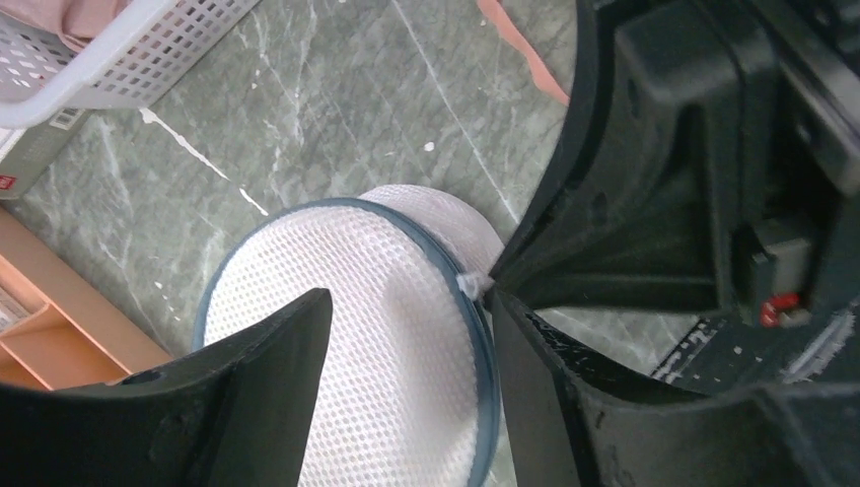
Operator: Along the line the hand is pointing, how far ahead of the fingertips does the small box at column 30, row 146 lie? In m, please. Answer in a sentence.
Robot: The remaining forward travel before the fingers are even with the small box at column 30, row 146 is 0.184 m.
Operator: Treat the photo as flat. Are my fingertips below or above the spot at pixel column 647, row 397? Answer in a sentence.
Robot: In the photo, the fingertips are above the spot at pixel column 647, row 397.
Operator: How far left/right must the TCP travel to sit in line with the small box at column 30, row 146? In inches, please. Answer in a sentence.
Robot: In the left-right direction, the small box at column 30, row 146 is displaced from the claw by 11.8 in to the left.
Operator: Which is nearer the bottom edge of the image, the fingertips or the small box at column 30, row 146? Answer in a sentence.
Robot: The fingertips are closer to the bottom edge than the small box at column 30, row 146.
